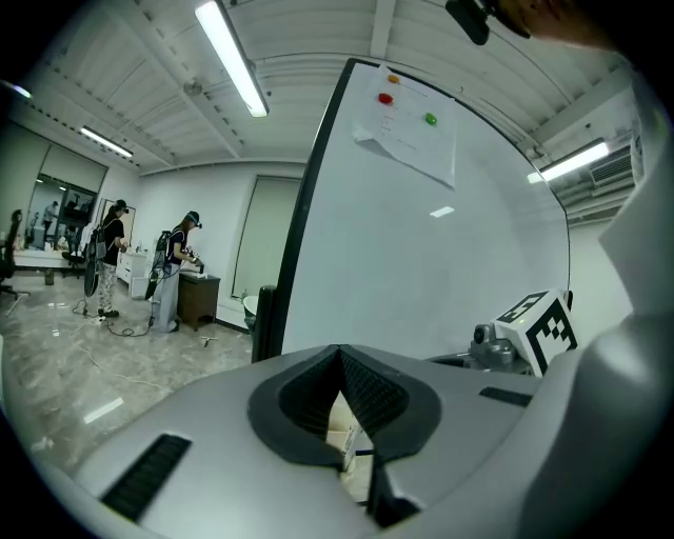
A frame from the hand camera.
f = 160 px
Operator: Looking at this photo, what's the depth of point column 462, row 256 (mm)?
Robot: 232 mm
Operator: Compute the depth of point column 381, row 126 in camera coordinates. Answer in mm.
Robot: 217 mm
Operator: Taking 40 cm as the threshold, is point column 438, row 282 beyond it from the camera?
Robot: no
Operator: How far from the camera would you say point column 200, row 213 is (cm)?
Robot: 218.8 cm
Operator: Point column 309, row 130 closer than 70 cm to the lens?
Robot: no
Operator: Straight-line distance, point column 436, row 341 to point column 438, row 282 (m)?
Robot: 0.099 m
